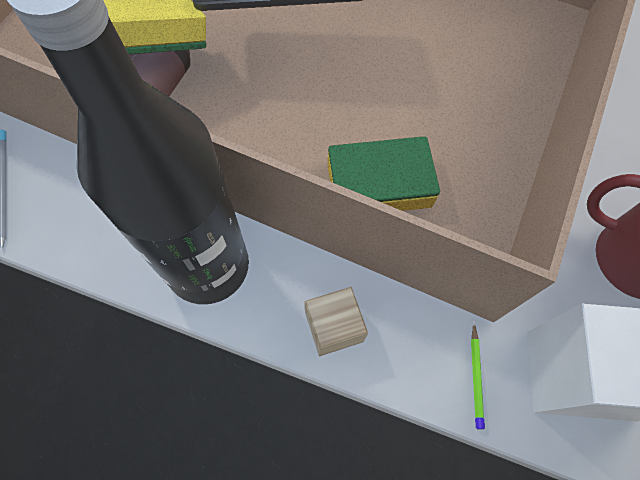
The estimated depth of the sponge @ <387, 171> from the camera is 45.8 cm.
From the camera's viewpoint, the closer of the block @ <335, 321> and the pen @ <3, 188> is the block.
Measured from the camera, the surface at <98, 392> is 110.8 cm away.
The camera is separated from the surface at <348, 32> by 55.9 cm.
